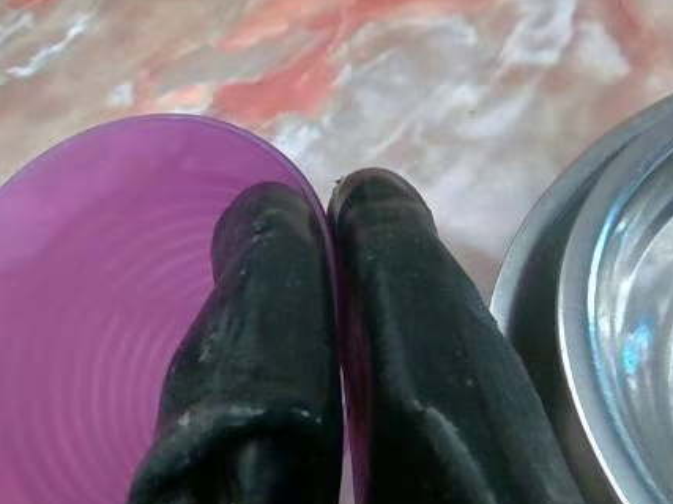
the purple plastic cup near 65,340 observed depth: 130 mm.
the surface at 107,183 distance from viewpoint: 132 mm.
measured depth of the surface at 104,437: 126 mm.
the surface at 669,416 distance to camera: 152 mm.
